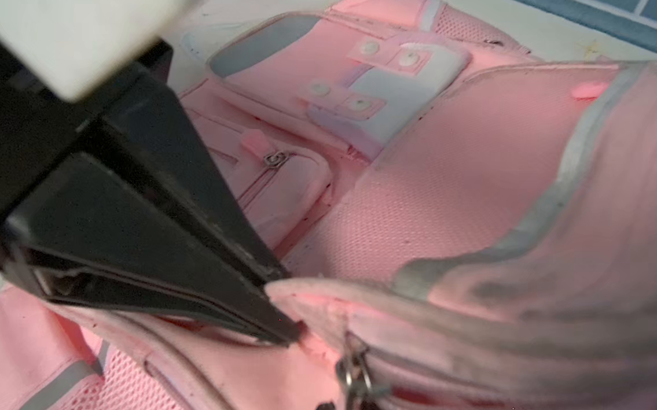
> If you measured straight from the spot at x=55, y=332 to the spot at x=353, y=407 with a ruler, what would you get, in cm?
about 14.3 cm
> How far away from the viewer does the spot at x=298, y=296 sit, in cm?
about 10.4 cm
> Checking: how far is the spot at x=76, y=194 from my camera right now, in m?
about 0.096 m
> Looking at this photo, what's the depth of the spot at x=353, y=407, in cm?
about 9.2 cm
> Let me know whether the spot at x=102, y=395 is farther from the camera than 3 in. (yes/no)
yes
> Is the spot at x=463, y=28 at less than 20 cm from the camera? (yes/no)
no
